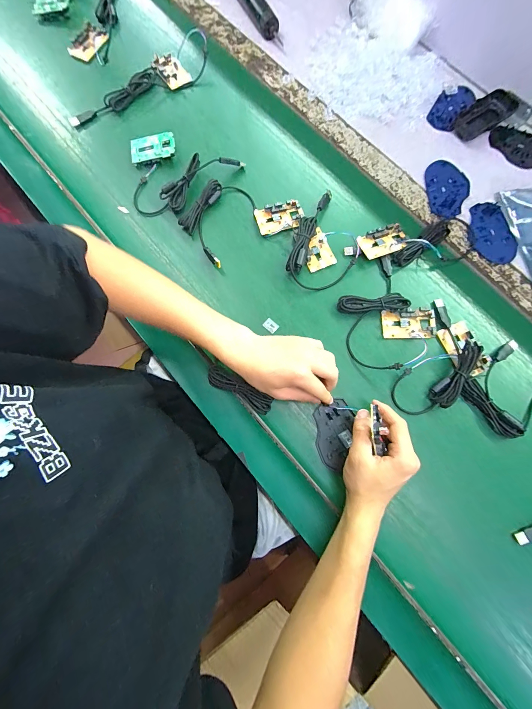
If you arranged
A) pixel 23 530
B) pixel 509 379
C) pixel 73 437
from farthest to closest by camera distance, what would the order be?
pixel 509 379
pixel 73 437
pixel 23 530

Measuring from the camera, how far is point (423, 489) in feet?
1.278

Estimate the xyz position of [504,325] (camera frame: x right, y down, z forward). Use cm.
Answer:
(36.6, -4.5, 43.7)

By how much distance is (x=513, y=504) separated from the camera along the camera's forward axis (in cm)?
38.3

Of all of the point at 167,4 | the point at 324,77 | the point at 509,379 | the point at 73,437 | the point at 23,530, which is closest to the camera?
the point at 23,530

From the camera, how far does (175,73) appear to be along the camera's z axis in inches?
21.23

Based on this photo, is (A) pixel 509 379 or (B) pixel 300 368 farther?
(A) pixel 509 379

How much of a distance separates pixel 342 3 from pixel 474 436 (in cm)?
87.3

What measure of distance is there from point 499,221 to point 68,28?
0.913 m

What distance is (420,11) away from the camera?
1.729ft

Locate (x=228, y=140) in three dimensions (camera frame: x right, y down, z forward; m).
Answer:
(-0.069, -0.389, 0.517)

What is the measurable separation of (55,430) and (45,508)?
0.058m

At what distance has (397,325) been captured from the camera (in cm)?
43.3

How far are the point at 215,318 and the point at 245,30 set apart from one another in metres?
0.632

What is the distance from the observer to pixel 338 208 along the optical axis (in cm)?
48.9

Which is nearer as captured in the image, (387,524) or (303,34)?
(387,524)

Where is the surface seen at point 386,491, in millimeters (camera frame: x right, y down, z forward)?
(138, 157, 326)

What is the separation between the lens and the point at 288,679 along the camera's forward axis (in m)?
0.280

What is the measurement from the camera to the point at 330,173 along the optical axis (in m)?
0.498

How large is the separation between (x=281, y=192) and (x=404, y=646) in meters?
0.671

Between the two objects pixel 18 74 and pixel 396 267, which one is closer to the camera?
pixel 396 267

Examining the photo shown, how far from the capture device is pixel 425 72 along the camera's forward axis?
1.774 feet

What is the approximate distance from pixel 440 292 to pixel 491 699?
53.3cm
